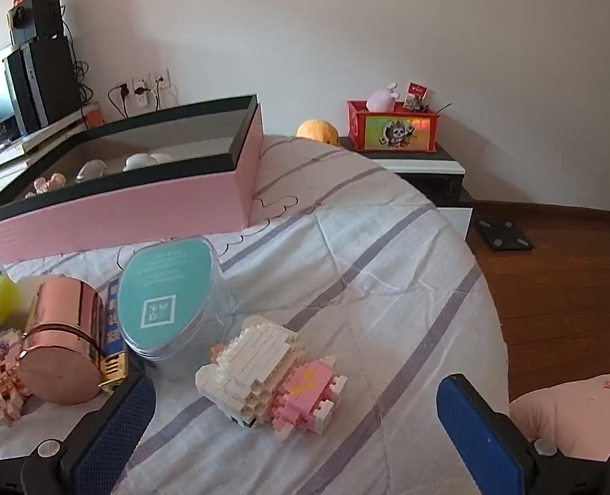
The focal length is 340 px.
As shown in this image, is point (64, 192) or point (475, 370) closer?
point (475, 370)

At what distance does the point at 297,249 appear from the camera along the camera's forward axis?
0.210 meters

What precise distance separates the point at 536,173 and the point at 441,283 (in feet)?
5.933

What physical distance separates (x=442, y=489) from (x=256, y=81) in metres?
1.407

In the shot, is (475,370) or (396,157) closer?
(475,370)

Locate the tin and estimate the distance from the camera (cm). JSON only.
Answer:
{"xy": [65, 345], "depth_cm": 11.3}

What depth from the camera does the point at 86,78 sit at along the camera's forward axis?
1.138 m

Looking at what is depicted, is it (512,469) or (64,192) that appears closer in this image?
(512,469)

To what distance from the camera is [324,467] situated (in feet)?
0.335

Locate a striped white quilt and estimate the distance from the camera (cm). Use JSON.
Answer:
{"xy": [355, 290], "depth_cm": 17.7}

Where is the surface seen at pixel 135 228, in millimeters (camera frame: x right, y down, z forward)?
(-126, -17, 231)

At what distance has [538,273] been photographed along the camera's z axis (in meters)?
1.221

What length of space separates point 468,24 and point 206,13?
42.22 inches

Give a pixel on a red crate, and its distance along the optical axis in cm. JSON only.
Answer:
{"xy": [393, 127], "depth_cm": 117.0}

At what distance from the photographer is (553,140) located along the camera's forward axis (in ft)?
4.482

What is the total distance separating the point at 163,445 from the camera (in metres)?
0.109

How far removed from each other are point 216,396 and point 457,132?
62.26 inches

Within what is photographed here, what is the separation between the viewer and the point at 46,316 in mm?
122

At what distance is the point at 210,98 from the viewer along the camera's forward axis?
1.273 meters

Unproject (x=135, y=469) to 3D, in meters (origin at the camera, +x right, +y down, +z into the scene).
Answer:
(-0.067, 0.086, 0.099)
